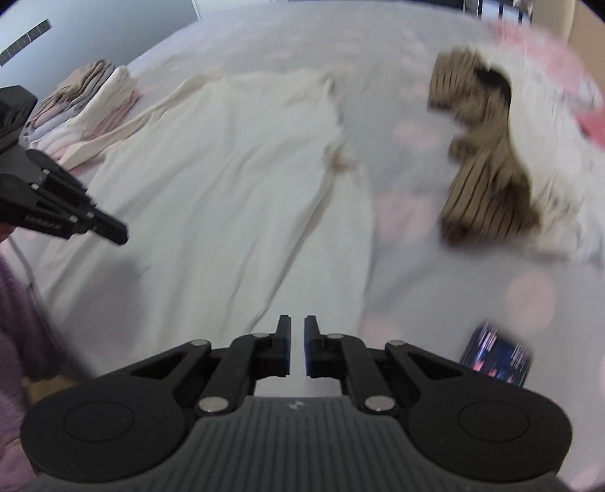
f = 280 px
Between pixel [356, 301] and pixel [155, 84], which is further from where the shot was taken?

Pixel [155, 84]

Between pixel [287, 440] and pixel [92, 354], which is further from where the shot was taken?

Pixel [92, 354]

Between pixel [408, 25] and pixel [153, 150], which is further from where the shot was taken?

Pixel [408, 25]

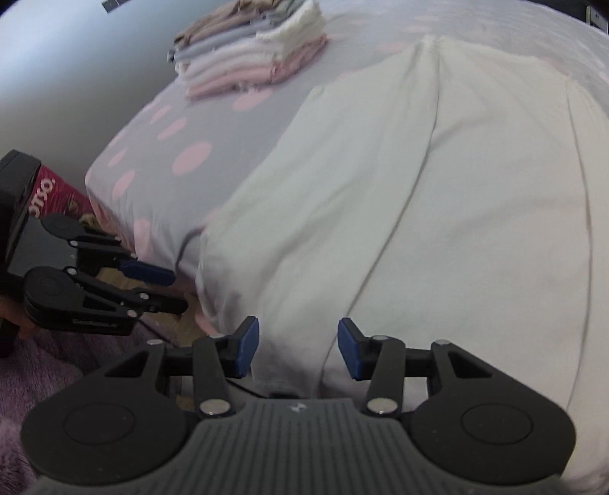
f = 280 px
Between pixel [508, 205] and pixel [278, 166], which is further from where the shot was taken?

Pixel [278, 166]

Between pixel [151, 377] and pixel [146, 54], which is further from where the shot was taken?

Pixel [146, 54]

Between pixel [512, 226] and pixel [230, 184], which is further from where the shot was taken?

Pixel [230, 184]

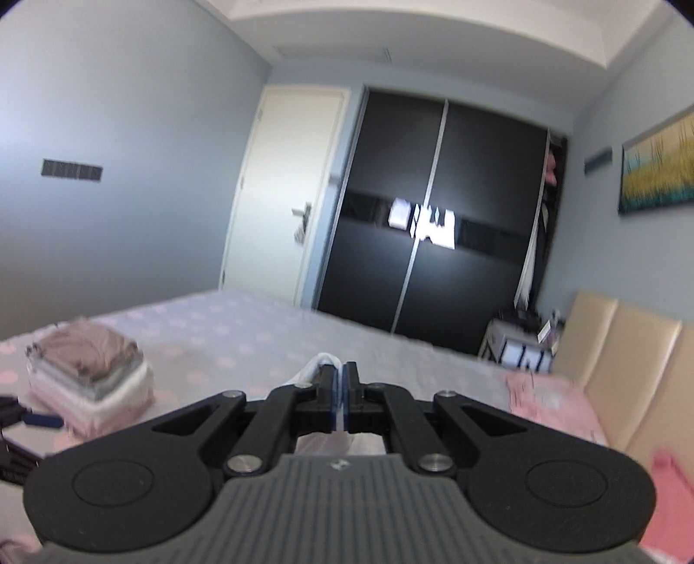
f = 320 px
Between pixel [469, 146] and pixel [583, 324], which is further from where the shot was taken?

Pixel [469, 146]

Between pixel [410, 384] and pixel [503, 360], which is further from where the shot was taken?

Pixel [503, 360]

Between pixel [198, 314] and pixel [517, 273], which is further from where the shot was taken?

Pixel [517, 273]

